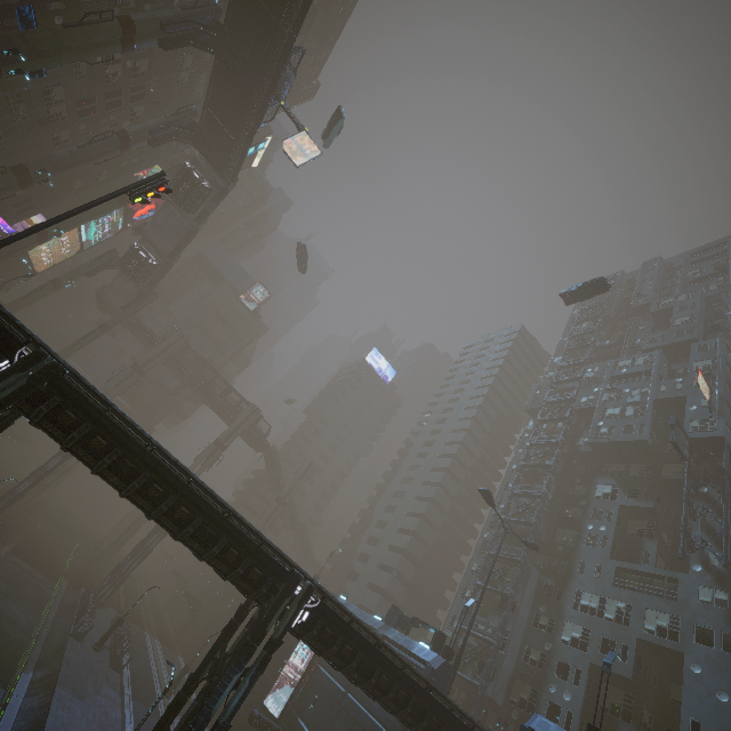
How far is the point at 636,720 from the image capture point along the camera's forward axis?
26.7m

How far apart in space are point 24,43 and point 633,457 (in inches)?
2387

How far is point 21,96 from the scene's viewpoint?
32500 millimetres

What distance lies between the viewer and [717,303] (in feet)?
163

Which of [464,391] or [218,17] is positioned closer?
[218,17]

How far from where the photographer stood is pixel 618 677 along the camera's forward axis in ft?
93.9

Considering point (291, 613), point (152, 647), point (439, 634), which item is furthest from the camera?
point (152, 647)

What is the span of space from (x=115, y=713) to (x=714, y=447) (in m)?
52.9

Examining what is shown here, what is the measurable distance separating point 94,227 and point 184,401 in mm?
33097

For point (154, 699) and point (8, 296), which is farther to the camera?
point (8, 296)

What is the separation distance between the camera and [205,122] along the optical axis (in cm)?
3722

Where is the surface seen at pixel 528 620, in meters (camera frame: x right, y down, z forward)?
(15.71, 24.64, 35.28)

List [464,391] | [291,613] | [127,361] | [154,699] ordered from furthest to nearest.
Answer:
[464,391], [127,361], [154,699], [291,613]

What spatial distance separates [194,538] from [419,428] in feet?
220

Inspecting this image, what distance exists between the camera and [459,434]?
220ft

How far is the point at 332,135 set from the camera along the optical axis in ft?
130

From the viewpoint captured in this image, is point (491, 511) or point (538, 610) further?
point (491, 511)

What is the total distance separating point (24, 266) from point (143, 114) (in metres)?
26.3

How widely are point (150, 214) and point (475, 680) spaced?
76499 millimetres

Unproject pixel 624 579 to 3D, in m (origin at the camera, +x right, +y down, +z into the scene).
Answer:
(23.69, 19.61, 33.47)

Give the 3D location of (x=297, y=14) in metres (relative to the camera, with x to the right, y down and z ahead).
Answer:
(-4.92, -25.45, 26.48)

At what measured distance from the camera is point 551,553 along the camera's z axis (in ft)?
128

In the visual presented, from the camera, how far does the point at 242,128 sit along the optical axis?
35062mm
